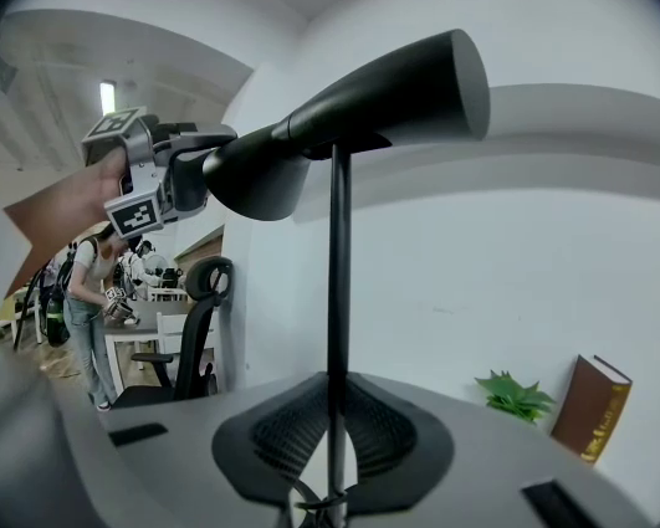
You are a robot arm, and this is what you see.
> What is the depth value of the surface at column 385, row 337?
47.1cm
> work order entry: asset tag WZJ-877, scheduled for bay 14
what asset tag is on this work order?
the asset tag is WZJ-877.
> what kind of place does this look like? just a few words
an indoor office or workspace
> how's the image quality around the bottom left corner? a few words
blurry and out of focus
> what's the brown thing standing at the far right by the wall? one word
book
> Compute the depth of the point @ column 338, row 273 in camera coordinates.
10.3cm
